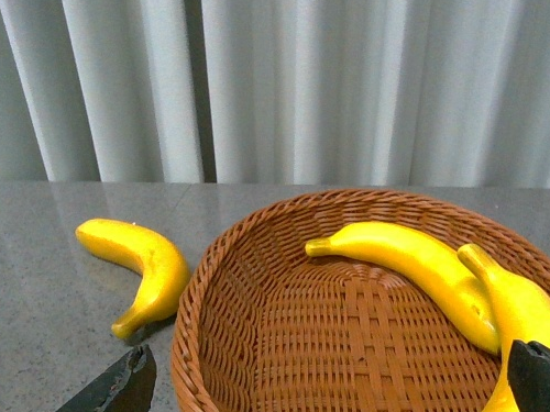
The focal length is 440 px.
How much should the claw move across and up or down to aim at the wicker basket at (325, 379)? Tell me briefly.
=> Shift it 1.9 centimeters right and 14.7 centimeters down.
I'm aiming for the smaller banana at (398, 247): left or right from here? Tell me briefly.
=> I'm going with right.
What's the z-distance of the smaller banana at (398, 247) from the camera? Tell me briefly.
=> 37.7 centimeters, roughly.
Along the approach direction, how far must the gripper still advance to reach the wicker basket at (325, 379)? Tell me briefly.
=> 13.5 centimeters forward.
